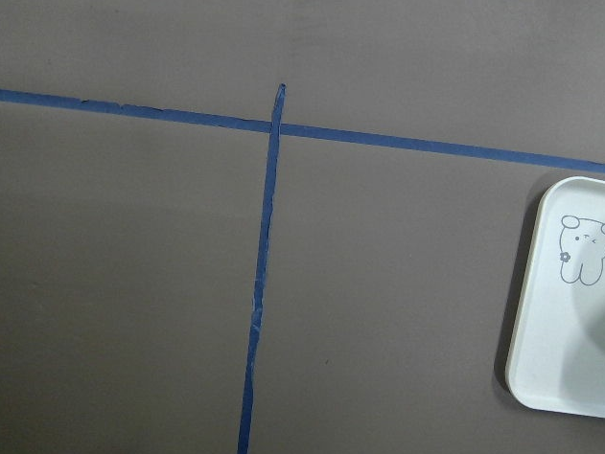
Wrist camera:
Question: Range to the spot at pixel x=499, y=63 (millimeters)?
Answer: Around 405 mm

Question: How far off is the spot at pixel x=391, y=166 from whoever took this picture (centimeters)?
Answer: Around 40.6 cm

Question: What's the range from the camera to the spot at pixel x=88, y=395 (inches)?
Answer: Around 15.9 in

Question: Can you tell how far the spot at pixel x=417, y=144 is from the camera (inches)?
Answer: Around 16.0 in

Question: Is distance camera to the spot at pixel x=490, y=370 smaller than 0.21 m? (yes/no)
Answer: No

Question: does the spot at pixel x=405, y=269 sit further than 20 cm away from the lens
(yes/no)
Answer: Yes

